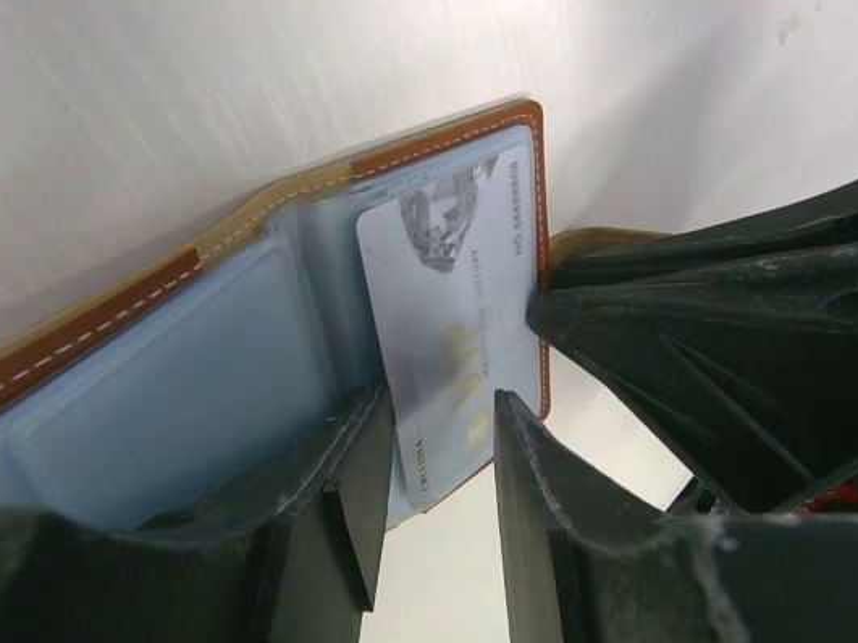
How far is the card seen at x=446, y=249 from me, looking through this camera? About 5.8 inches.
